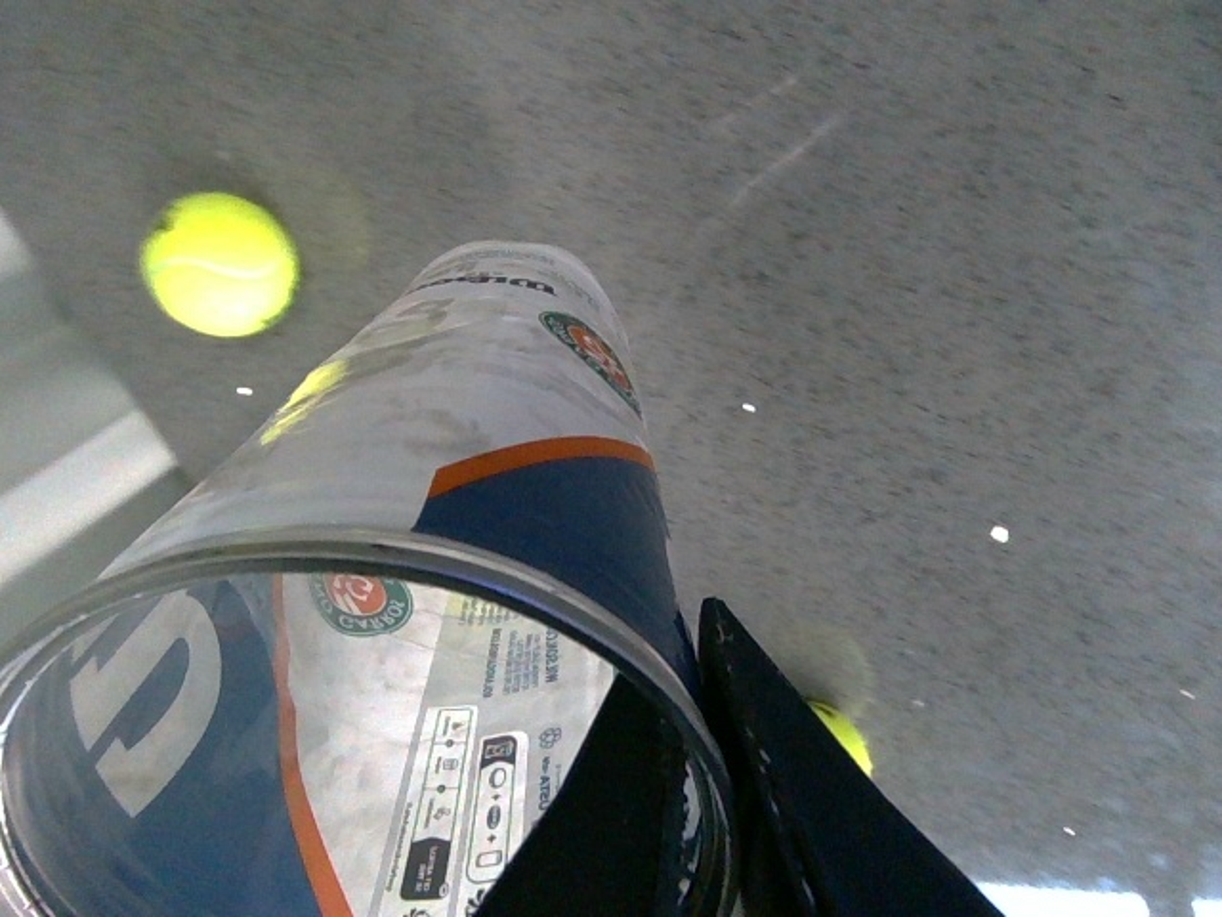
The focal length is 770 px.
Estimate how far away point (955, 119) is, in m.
0.279
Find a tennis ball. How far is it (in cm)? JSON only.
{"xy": [218, 258], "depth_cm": 34.5}
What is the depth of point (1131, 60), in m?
0.255
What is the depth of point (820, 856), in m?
0.061
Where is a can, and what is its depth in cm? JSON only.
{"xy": [409, 507], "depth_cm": 6.9}
